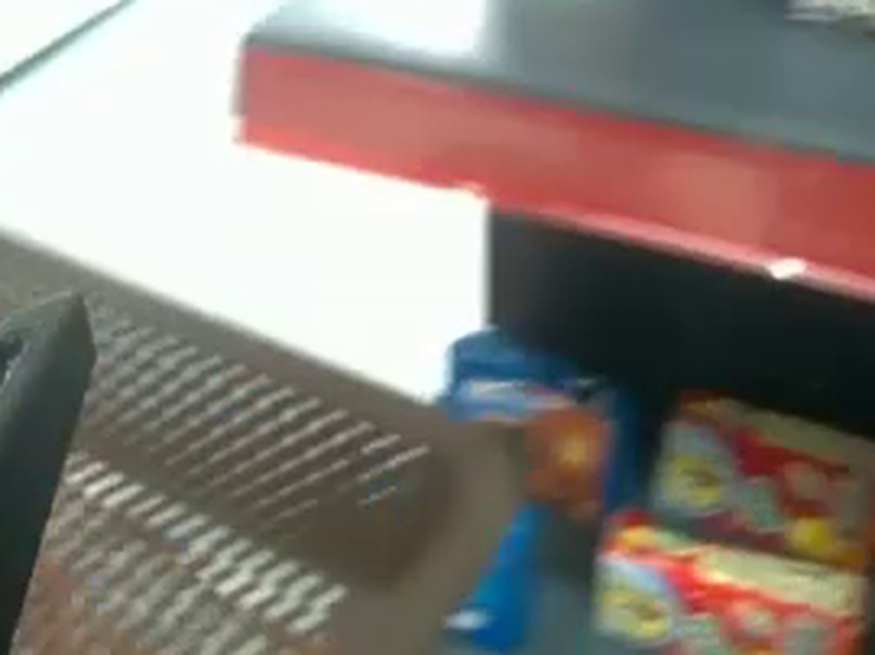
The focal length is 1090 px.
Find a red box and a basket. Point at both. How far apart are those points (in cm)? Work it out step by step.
Red box: at (756, 614), depth ≈ 63.7 cm
Basket: at (280, 507), depth ≈ 37.1 cm
Gap across the image ≈ 26.0 cm
Depth gap = 63.7 - 37.1 = 26.6 cm
Straight-line distance = √(gap across the image² + depth gap²) = √(26.0² + 26.6²) = 37.2 cm
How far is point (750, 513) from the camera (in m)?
0.67
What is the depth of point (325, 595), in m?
0.37
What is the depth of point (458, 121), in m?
0.40
